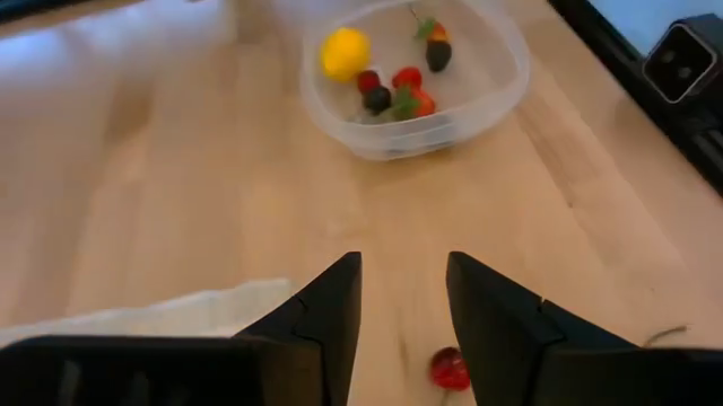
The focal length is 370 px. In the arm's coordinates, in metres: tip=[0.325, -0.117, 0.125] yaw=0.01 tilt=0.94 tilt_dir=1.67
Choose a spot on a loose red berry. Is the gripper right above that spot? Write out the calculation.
Loose red berry: pixel (449, 369)
Going straight down, the gripper lands at: (410, 359)
Gap right in the image ≈ 0.021 m
Gap up in the image ≈ -0.008 m
Image right, in the arm's axes = (cos(yaw), sin(yaw)) = (cos(0.01), sin(0.01)) = (1.000, 0.010)
Image up, in the arm's axes = (-sin(yaw), cos(yaw)) = (-0.010, 1.000)
Move = gap right * image right + gap up * image up = 0.021 * (1.000, 0.010) + (-0.008) * (-0.010, 1.000) = (0.021, -0.008) m
New position = tip + move = (0.325, -0.117) + (0.021, -0.008) = (0.346, -0.125) m
Distance to move = sqrt(0.021^2 + (-0.008)^2) = 0.022 m
Lined up (within 0.02 m)? 0.022 >= 0.02, so no
